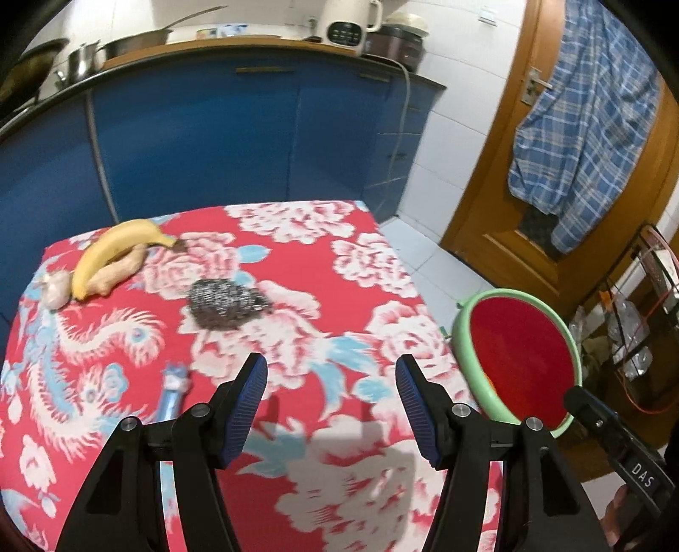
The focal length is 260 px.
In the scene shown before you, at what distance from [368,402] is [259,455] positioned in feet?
0.31

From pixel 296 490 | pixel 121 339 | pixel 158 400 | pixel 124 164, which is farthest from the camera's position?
pixel 124 164

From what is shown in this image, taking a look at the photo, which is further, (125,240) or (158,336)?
(125,240)

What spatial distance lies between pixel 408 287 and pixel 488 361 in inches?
12.28

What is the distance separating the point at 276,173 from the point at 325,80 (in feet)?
0.95

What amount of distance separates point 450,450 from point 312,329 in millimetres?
183

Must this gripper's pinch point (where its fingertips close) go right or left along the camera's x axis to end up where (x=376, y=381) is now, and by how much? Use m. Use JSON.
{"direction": "right", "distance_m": 0.036}

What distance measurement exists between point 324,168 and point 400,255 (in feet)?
1.98

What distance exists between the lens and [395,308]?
26.8 cm

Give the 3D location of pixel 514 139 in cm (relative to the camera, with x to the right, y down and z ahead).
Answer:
(73.4, -61.3, 74.1)

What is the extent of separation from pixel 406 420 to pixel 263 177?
63.2cm

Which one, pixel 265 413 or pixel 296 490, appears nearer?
pixel 296 490

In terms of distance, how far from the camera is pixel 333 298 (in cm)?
26.4

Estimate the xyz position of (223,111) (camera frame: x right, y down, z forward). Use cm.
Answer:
(-22.7, -36.9, 41.2)

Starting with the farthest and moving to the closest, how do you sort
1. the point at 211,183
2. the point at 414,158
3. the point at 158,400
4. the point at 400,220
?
the point at 400,220
the point at 414,158
the point at 211,183
the point at 158,400

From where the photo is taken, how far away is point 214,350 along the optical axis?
0.673 ft

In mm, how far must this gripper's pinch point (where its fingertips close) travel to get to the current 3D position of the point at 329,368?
87

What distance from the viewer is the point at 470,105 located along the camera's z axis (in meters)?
0.81

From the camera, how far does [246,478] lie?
0.468ft

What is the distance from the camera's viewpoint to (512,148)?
77.1cm

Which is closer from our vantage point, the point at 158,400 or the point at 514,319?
the point at 158,400

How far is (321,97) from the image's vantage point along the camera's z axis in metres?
0.55

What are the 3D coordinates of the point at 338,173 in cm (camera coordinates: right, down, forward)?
(1.7, -39.4, 82.4)

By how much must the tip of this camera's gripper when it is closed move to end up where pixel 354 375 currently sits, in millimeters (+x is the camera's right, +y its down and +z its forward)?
(17, 37, 81)

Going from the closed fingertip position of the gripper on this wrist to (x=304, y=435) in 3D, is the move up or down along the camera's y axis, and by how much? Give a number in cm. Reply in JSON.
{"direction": "down", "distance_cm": 7.3}

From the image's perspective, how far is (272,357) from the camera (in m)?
0.21

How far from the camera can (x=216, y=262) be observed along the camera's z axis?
271 mm
